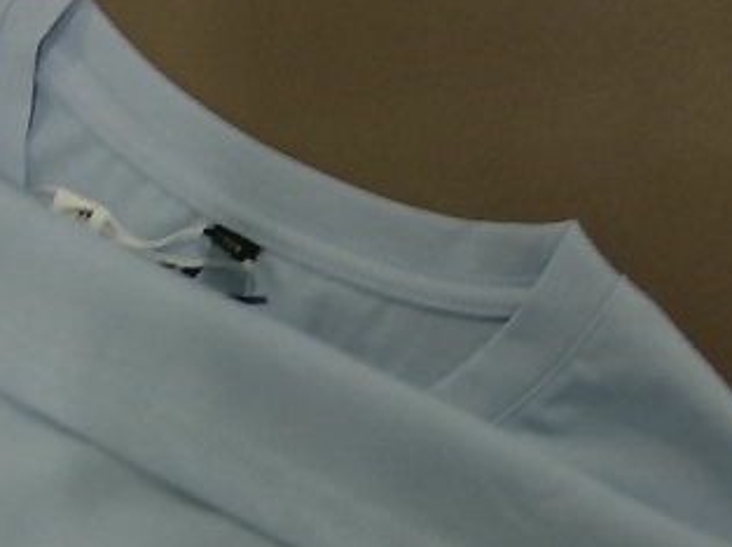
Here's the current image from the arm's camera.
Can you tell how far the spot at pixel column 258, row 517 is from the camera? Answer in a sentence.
It's 280 mm away.
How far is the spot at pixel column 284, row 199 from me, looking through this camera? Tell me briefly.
Estimated at 300 mm.
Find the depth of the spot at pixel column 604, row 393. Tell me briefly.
Approximately 274 mm.
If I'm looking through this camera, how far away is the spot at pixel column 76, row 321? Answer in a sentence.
It's about 300 mm away.
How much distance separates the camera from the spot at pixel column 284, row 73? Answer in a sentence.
The camera is 309 mm from the spot at pixel column 284, row 73.
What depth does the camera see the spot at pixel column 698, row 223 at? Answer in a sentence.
The spot at pixel column 698, row 223 sits about 280 mm away.
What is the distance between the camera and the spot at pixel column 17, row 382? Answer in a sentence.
The spot at pixel column 17, row 382 sits about 300 mm away.
